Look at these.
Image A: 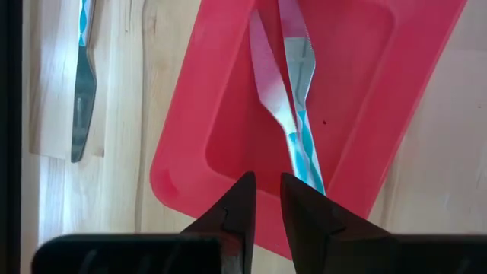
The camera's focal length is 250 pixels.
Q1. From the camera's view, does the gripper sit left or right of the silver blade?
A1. Right

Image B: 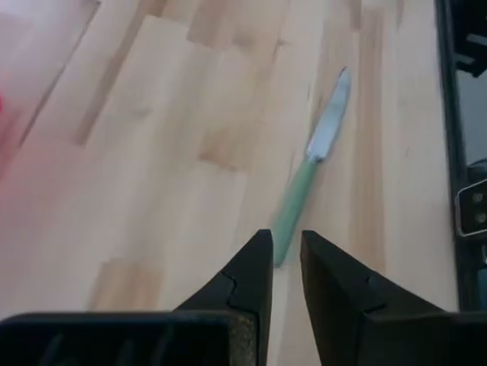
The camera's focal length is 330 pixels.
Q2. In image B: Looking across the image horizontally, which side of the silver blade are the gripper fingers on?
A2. Left

